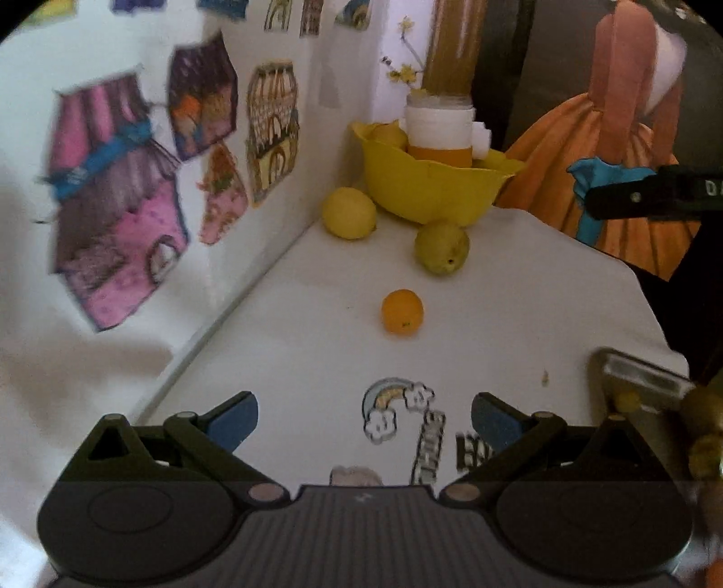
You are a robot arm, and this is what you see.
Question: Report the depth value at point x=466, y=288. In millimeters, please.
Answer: 324 mm

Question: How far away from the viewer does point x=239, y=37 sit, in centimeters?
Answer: 13.5 cm

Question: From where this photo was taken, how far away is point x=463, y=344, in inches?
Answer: 10.5 in

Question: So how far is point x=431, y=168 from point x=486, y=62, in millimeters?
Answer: 454 mm

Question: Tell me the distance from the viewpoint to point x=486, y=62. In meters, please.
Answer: 0.510 m

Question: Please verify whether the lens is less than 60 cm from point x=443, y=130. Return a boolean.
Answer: True

